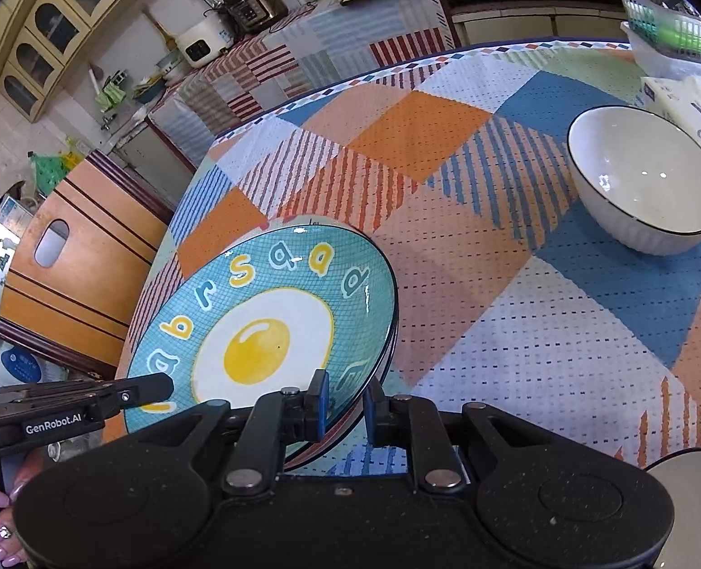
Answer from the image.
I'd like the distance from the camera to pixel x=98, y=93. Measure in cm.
138.0

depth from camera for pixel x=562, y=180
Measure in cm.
22.4

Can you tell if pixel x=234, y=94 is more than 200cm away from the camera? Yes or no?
no

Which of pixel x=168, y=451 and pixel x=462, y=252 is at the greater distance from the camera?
pixel x=462, y=252

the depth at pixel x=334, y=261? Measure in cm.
21.0

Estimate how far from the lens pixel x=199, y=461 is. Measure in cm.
6.0

